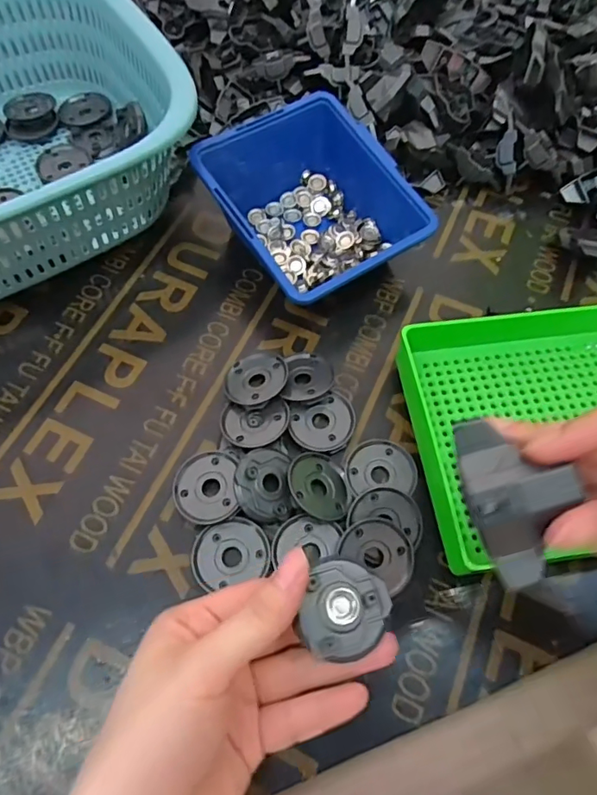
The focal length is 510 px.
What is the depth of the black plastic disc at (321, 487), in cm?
30.0
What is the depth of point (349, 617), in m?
0.220
